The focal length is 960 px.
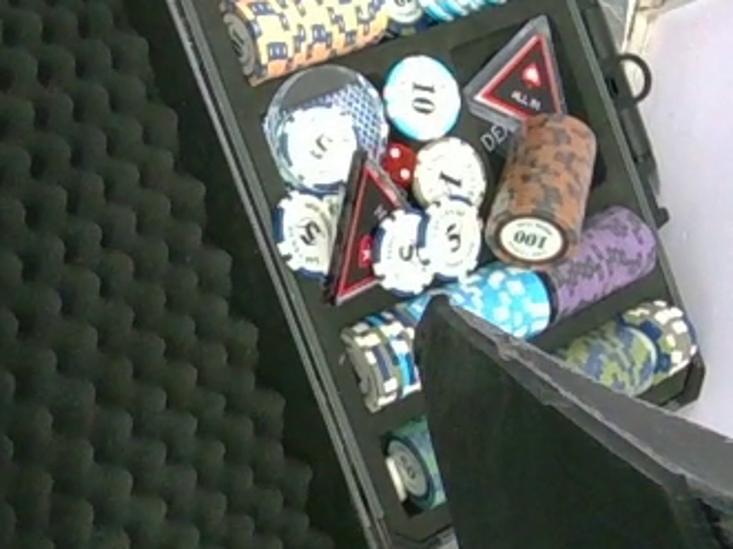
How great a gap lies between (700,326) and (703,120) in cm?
12.6

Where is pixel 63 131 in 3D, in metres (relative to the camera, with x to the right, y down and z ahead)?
(-0.112, -0.053, 0.341)

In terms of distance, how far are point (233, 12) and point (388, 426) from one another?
0.645 ft

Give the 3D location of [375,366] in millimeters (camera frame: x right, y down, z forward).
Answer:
(2, 39, 428)

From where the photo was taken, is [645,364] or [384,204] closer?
[384,204]

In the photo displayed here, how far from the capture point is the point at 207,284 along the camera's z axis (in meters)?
0.398

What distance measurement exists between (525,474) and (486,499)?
14 millimetres

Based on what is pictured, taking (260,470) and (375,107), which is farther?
(375,107)

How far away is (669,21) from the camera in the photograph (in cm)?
64.7

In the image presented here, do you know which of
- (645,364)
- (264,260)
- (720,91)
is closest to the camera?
(264,260)

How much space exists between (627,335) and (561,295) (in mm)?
51

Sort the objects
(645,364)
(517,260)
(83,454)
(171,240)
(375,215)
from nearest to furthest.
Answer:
(83,454)
(171,240)
(375,215)
(517,260)
(645,364)

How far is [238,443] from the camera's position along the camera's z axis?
1.273ft

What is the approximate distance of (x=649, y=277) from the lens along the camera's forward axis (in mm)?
524

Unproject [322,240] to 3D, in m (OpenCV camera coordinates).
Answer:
(-0.021, -0.015, 0.431)

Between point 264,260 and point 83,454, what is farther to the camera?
point 264,260

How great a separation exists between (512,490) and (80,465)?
0.214 m

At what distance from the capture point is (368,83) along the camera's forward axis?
1.459ft

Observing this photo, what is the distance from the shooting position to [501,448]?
0.404 feet

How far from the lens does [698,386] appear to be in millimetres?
540

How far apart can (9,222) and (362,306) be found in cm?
18.1

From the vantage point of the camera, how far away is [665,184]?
0.610m

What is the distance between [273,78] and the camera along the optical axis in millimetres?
420
